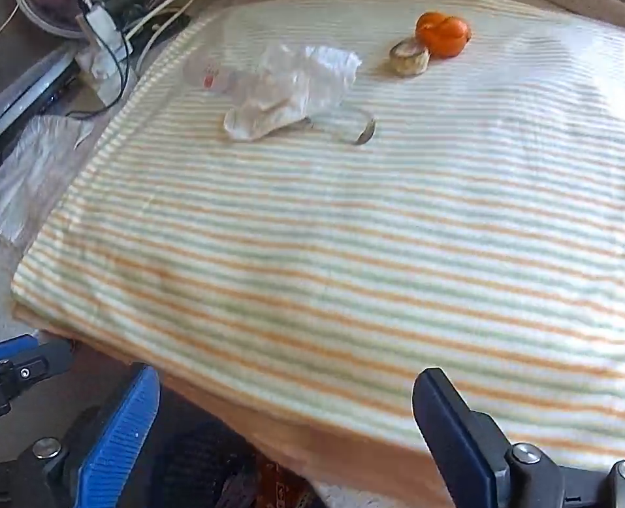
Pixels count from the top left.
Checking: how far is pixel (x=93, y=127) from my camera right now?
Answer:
41 cm
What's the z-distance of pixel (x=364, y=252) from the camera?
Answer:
23 cm
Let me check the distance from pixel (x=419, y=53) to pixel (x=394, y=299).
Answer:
23 cm
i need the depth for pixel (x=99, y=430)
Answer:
8 cm
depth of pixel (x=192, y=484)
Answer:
48 cm
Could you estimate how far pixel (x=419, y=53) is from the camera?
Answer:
31 cm
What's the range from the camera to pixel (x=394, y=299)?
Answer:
21 cm
